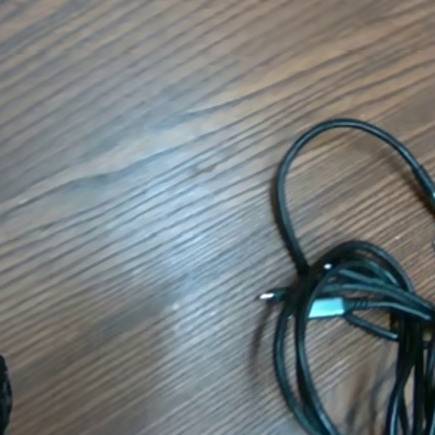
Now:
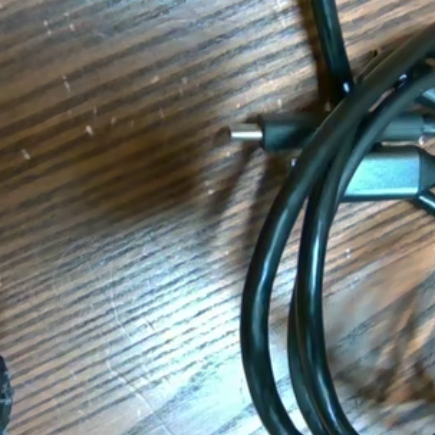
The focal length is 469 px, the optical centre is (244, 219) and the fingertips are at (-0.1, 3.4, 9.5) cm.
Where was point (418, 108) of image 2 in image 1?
[337, 277]
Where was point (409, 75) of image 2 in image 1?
[331, 265]
